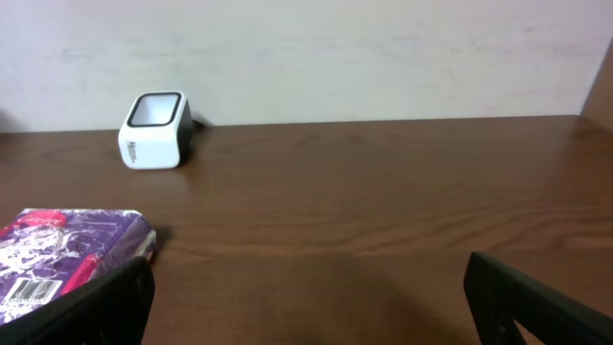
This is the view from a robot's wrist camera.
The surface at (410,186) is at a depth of 0.42 m.
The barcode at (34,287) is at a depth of 0.23 m.
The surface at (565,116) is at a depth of 0.60 m.
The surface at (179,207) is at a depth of 0.40 m.
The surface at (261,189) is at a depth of 0.43 m.
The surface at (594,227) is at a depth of 0.34 m.
